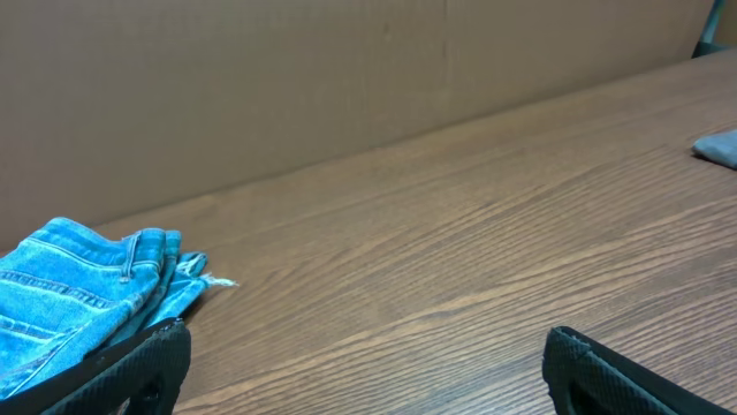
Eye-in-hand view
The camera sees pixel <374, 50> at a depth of 22.2 inches.
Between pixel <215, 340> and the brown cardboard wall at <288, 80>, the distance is 14.7 inches.
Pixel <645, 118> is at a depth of 22.8 inches.
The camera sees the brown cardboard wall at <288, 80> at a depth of 21.5 inches.
